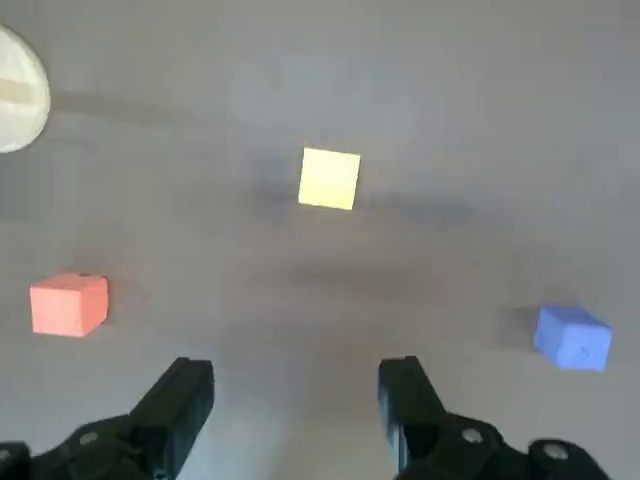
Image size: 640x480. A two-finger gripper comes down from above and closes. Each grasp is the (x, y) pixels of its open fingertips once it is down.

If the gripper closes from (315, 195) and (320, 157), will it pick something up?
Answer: No

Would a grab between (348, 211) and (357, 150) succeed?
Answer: Yes

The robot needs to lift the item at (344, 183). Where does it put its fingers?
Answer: [[294, 173], [363, 182]]

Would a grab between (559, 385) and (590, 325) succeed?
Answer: No

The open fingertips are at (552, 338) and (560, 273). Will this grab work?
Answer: No

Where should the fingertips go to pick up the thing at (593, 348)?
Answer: [[540, 356], [600, 315]]

